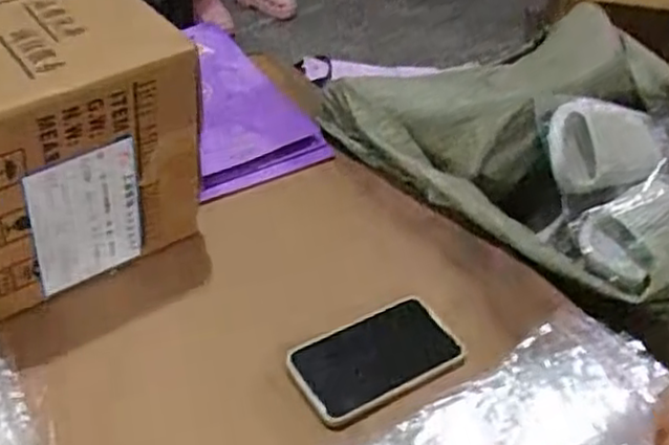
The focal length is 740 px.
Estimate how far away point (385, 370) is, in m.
0.671
